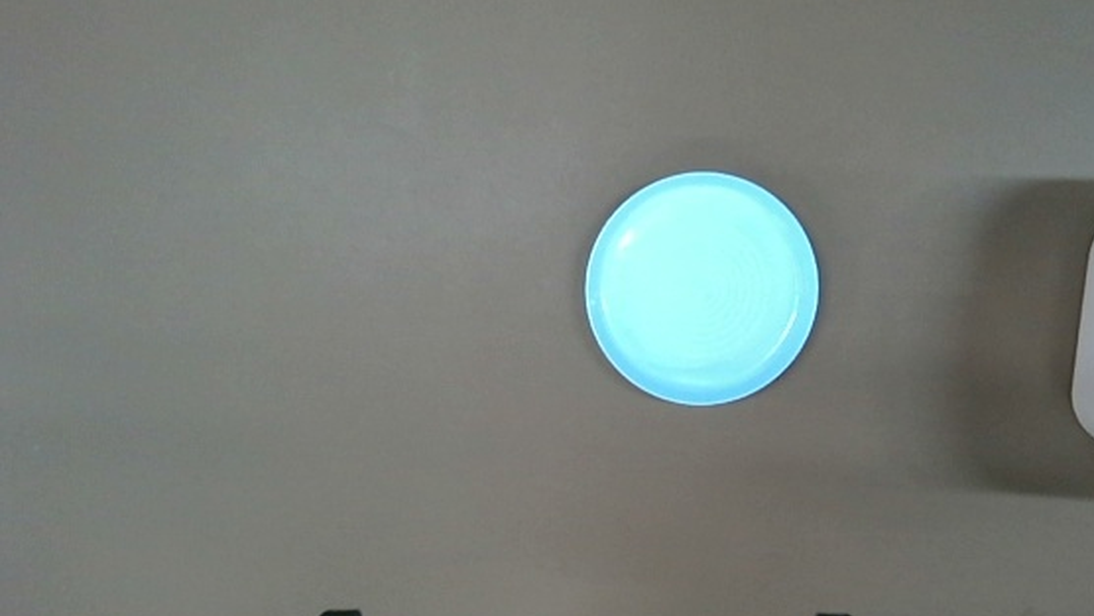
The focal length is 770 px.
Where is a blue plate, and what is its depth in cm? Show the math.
Pixel: (701, 272)
Endpoints: (587, 289), (817, 289)
Span in the image = 817 - 587 = 230 px
Physical span ≈ 18.5 cm
Depth = focal length · physical span / span in the image = 770 · 18.5 / 230 = 61.9 cm
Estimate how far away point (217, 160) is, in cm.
63.7
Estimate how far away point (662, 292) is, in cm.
62.1
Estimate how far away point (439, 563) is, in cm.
67.4
